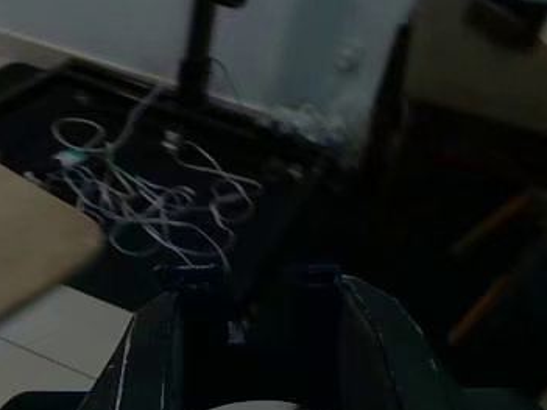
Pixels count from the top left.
Which lies at the greater depth: the spot at 508,3 or the spot at 190,169? Answer: the spot at 190,169
what depth is the spot at 78,130 at Answer: around 5.6 feet
So how far away from us is the spot at 231,200 in this picture? Answer: around 5.2 feet
